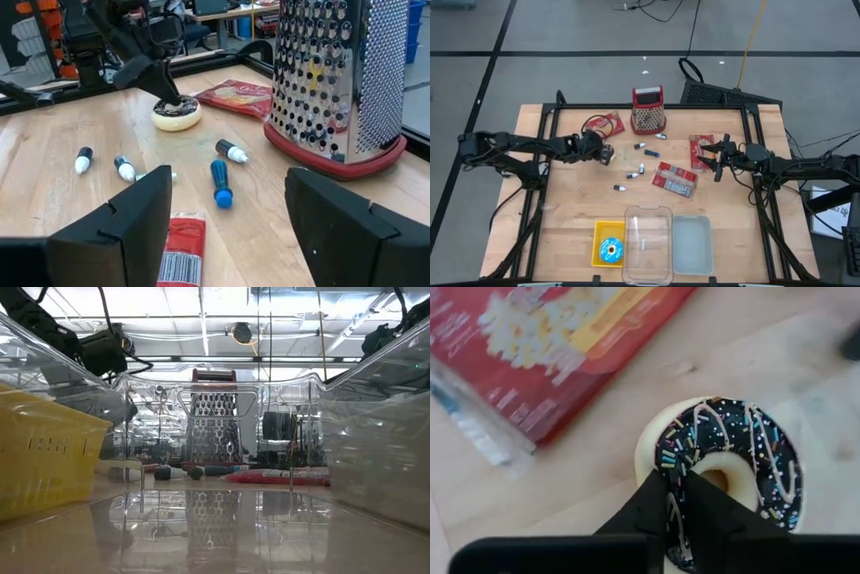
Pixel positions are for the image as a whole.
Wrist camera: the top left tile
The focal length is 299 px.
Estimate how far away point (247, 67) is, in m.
0.724
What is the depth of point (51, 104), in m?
0.642
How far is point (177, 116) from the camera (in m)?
0.471
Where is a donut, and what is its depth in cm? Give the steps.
Position in the image: (177, 117)
Edges: (151, 119), (200, 108)
Span in the image = sqrt((200 - 151)^2 + (119 - 108)^2) = 50 px
Physical span: about 8.1 cm
Depth = focal length * physical span / span in the image = 299 * 8.1 / 50 = 48.4 cm
